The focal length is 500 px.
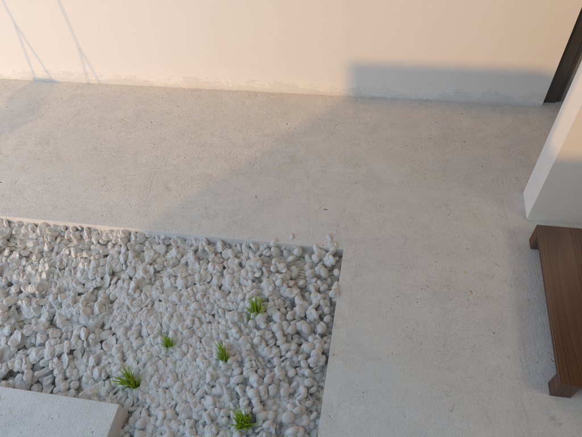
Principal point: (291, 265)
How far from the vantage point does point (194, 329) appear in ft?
6.66

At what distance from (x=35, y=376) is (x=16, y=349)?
6.3 inches

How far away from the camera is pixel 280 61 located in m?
2.71

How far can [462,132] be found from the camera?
8.47ft

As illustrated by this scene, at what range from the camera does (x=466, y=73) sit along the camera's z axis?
259 cm

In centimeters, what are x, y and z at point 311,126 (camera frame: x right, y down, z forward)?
(11, -75, 269)

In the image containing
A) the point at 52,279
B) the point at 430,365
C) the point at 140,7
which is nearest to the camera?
the point at 430,365

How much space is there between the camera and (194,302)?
6.83 feet

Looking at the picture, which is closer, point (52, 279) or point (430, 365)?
point (430, 365)

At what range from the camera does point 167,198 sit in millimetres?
2437

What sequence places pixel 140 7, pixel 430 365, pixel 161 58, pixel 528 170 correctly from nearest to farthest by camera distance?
pixel 430 365, pixel 528 170, pixel 140 7, pixel 161 58

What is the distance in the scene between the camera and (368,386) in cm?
182

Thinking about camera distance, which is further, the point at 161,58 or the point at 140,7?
the point at 161,58

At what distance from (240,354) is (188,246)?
63 centimetres

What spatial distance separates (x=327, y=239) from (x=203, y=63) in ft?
4.37

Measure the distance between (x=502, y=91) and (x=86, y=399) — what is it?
2459 millimetres

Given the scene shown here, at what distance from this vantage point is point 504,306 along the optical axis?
197 cm

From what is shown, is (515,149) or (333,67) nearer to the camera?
(515,149)

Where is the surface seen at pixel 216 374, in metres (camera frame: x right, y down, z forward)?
(-0.28, 0.41, 1.89)

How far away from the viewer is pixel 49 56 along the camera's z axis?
9.65 ft

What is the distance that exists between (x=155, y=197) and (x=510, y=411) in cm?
179

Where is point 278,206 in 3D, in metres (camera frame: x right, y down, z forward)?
(-0.06, -0.28, 2.36)

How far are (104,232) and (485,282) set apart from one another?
5.63 ft
